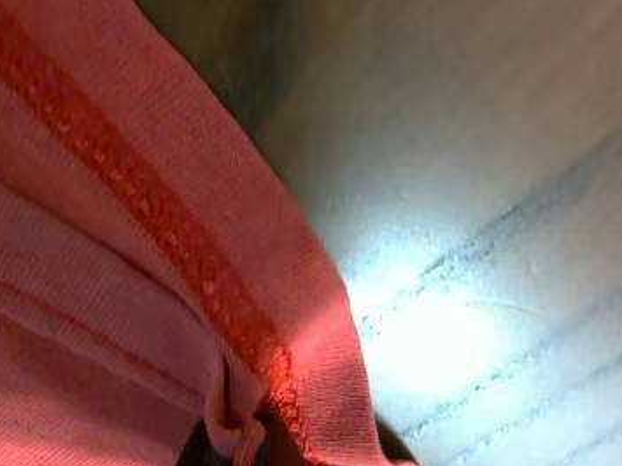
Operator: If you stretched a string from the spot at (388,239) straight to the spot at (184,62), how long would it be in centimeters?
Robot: 3.7 cm
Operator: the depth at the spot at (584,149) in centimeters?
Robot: 8.2 cm
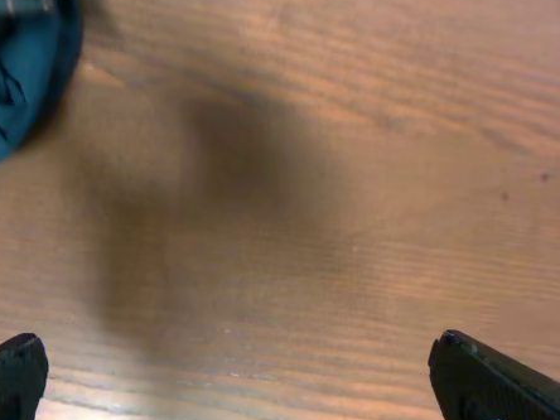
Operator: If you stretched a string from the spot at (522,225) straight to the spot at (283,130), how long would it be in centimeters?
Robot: 17.3 cm
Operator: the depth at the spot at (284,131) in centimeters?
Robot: 25.9 cm
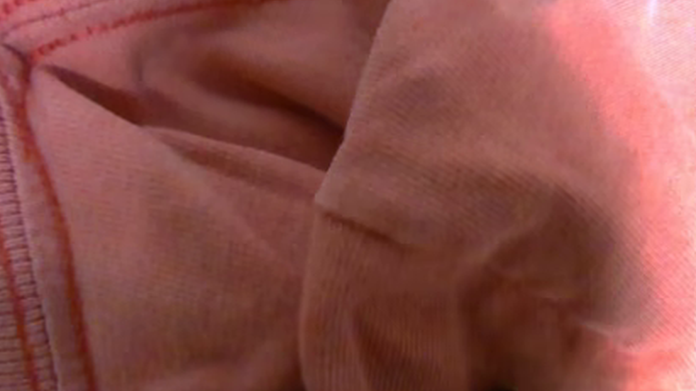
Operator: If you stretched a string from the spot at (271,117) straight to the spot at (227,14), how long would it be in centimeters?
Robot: 2.0 cm
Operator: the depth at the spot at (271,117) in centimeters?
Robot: 10.8 cm
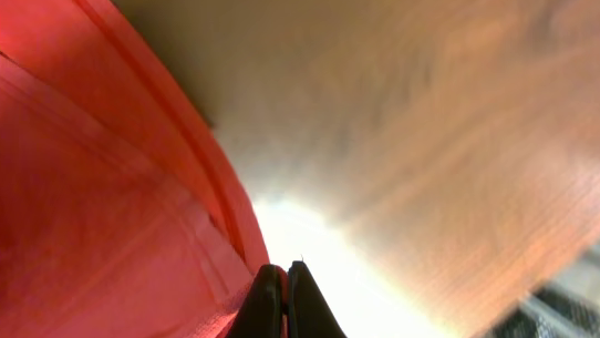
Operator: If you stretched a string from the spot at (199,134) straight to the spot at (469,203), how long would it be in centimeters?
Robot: 24.8 cm
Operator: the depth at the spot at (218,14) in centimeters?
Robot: 23.0 cm
